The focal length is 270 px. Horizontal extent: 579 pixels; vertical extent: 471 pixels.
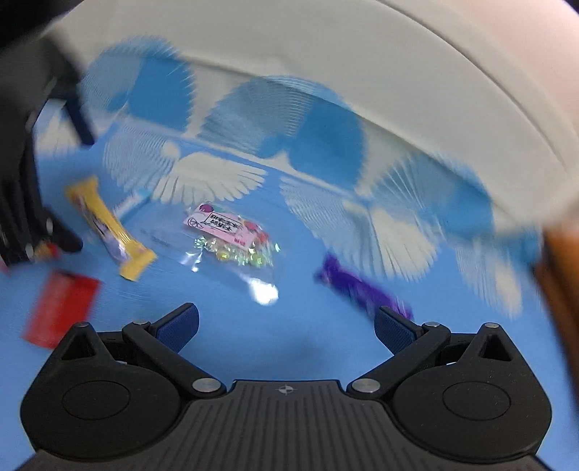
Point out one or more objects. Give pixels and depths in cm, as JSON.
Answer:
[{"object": "candy bag", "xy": [232, 239], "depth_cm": 27.9}, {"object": "red packet", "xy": [62, 308], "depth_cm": 15.9}, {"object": "yellow bar", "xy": [109, 232], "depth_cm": 20.3}, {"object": "purple bar", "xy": [362, 290], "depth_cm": 27.0}]

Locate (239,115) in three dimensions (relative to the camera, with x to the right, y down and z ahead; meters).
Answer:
(-0.072, -0.197, 0.382)

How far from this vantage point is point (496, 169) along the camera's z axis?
0.39 metres

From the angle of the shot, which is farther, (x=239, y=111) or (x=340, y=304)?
(x=239, y=111)

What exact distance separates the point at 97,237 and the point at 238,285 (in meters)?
0.15

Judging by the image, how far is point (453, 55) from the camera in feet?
1.03

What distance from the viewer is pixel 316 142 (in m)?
0.40

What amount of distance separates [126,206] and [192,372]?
0.877ft

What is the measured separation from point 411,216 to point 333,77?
0.27 m

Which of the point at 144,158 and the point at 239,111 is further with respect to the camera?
the point at 239,111

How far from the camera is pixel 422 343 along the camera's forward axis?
7.5 cm

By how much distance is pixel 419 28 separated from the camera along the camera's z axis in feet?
0.98

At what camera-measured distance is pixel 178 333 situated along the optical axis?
107mm

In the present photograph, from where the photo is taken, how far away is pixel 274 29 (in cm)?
31.7

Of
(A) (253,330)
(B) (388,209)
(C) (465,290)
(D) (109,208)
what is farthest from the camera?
(B) (388,209)

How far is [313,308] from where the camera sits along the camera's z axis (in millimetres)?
249

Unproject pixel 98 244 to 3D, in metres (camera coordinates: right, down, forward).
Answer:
(-0.184, 0.001, 0.218)

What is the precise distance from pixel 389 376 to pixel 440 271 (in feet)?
1.19
